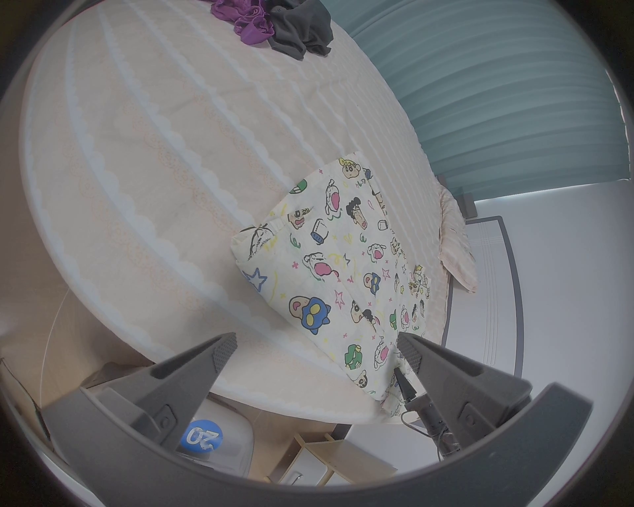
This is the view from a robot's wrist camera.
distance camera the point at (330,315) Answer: Around 0.21 m
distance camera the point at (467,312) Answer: Around 0.74 m
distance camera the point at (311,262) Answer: Around 0.21 m
